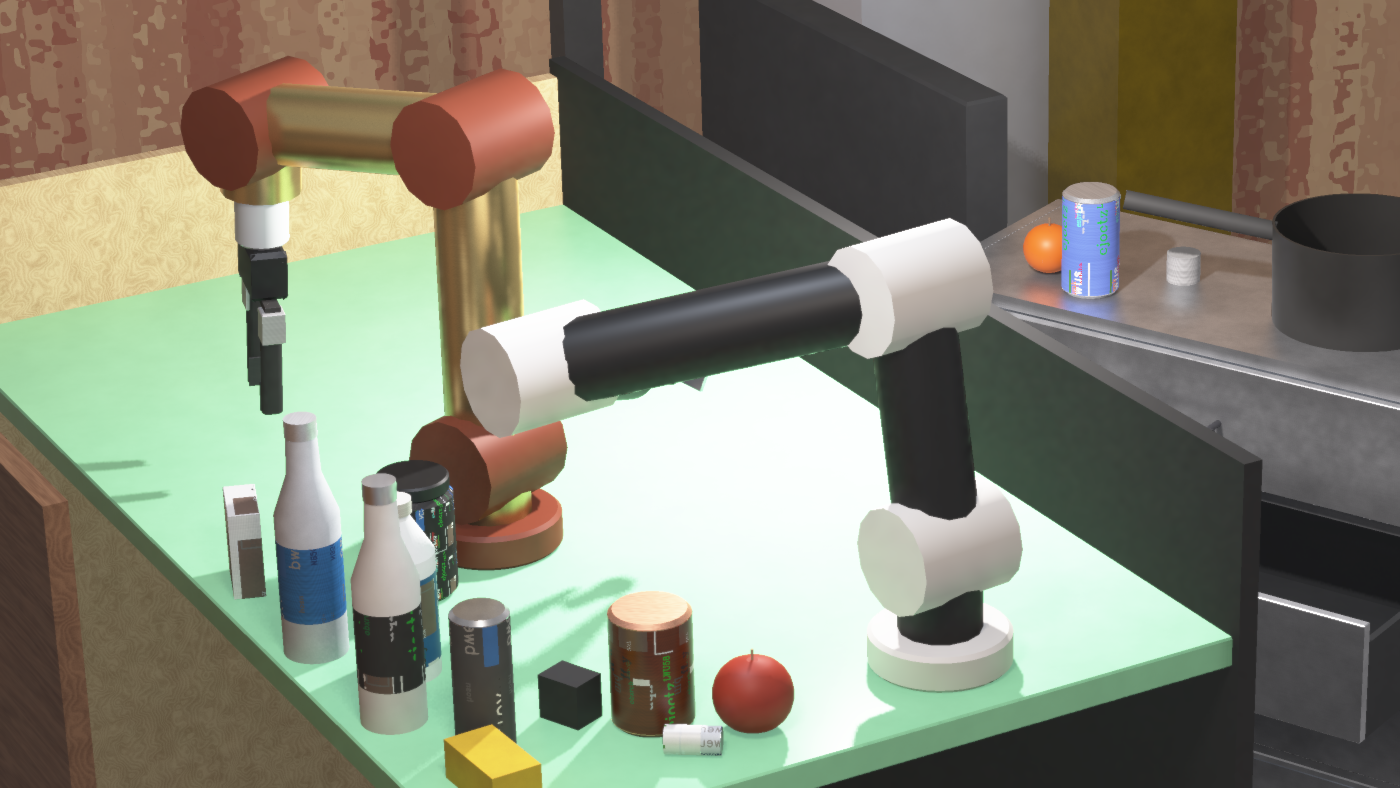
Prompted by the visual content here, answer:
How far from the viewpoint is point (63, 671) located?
296.6 centimetres

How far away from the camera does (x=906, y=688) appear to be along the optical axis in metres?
3.478

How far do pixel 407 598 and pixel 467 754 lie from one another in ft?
0.519

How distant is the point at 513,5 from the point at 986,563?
3.197 metres

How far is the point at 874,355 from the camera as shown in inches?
133.66

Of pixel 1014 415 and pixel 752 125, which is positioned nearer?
pixel 1014 415

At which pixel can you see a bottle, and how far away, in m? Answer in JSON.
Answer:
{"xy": [387, 618], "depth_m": 3.381}

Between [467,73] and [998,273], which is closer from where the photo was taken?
[998,273]

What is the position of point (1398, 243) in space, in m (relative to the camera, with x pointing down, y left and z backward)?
(-0.172, -0.798, -4.466)

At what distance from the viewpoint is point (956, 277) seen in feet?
11.117

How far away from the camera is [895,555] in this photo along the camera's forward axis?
11.304 feet

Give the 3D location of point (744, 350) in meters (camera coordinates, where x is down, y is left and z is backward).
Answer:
(-0.038, -0.039, -3.422)

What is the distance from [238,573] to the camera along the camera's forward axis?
367.3cm

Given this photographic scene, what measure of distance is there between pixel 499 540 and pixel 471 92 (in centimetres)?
43.4

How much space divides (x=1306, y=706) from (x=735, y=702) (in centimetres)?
102.0

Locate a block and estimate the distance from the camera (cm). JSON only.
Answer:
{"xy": [570, 695], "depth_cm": 341.4}

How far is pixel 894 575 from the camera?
3.455m

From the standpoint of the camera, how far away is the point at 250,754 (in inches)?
184.86

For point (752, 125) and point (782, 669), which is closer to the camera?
point (782, 669)
